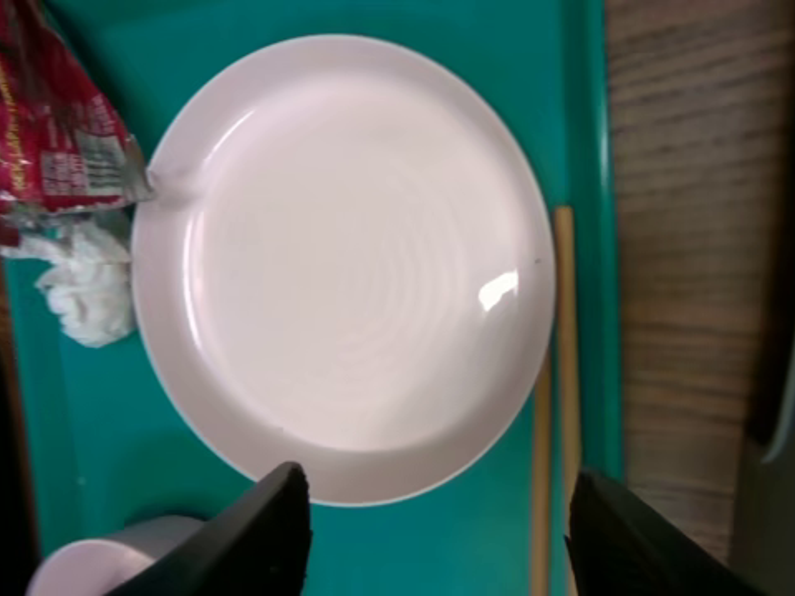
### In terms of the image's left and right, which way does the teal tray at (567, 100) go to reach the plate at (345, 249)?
left

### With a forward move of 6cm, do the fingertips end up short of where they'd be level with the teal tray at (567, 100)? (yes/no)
yes

